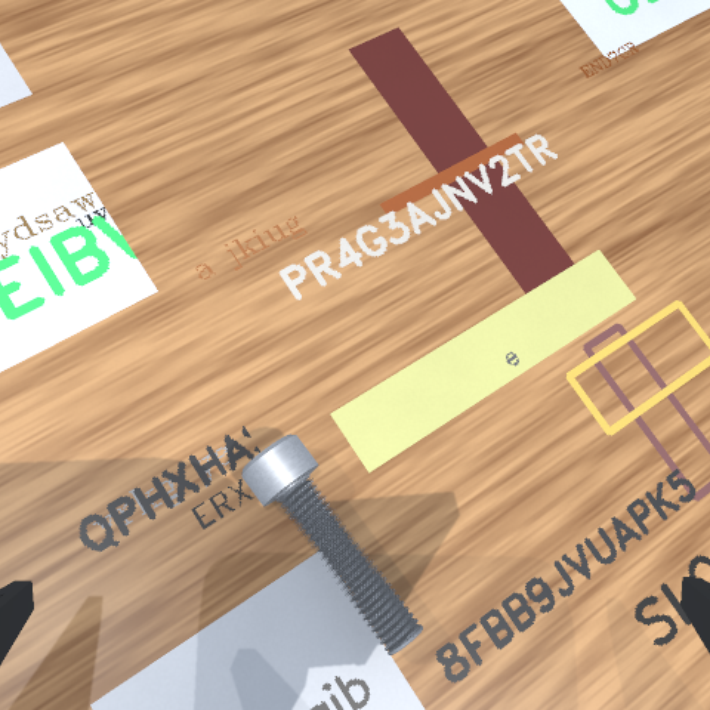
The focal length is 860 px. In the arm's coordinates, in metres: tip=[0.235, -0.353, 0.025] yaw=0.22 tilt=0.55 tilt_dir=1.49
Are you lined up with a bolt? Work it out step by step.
Bolt: at (292, 488)
Where the gripper would land: (313, 608)
Offset right in the image ≈ -0.007 m
Offset up in the image ≈ 0.025 m
Image right, in the arm's axes = (cos(yaw), sin(yaw)) = (cos(0.22), sin(0.22)) = (0.976, 0.218)
Image up, in the arm's axes = (-sin(yaw), cos(yaw)) = (-0.218, 0.976)
Move = offset right × image right + offset up × image up = -0.007 × (0.976, 0.218) + 0.025 × (-0.218, 0.976) = (-0.012, 0.023) m
Goal = tip + move = (0.235, -0.353) + (-0.012, 0.023) = (0.223, -0.330) m
Length of the move = √((-0.012)² + 0.023²) = 0.026 m
Lined up (within 0.02 m)? 0.026 ≥ 0.02, so no
